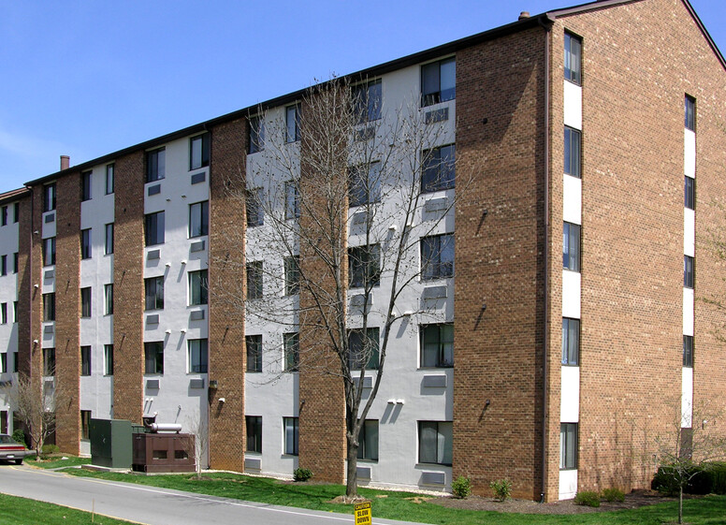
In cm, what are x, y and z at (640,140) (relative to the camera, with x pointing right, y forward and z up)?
(893, 2717, 392)

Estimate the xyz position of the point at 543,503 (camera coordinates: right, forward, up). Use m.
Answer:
(4.74, 22.31, -6.33)

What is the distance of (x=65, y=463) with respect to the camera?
3662cm

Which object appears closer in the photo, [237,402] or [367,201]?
[367,201]

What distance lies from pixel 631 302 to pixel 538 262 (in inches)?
184

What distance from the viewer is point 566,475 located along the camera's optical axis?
76.6 feet

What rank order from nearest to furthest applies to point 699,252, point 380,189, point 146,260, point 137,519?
1. point 137,519
2. point 380,189
3. point 699,252
4. point 146,260

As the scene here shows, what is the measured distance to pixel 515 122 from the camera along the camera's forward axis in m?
24.1

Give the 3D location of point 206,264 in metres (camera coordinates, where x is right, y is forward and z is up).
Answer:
(-6.37, 34.33, -0.07)

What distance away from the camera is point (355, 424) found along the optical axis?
2326cm

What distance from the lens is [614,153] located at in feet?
85.3

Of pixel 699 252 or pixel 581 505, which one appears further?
pixel 699 252

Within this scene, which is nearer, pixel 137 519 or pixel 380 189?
pixel 137 519

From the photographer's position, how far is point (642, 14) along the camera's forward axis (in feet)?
91.0

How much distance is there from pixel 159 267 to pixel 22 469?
998 centimetres

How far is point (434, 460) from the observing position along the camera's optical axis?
25437 millimetres

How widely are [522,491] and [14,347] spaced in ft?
111

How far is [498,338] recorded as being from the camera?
78.8ft

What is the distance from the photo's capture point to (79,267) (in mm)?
41410

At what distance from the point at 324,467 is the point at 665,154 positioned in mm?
15623

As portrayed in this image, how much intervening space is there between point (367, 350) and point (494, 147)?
6.99m

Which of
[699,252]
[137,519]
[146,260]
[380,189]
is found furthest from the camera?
[146,260]

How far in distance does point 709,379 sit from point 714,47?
12437 millimetres
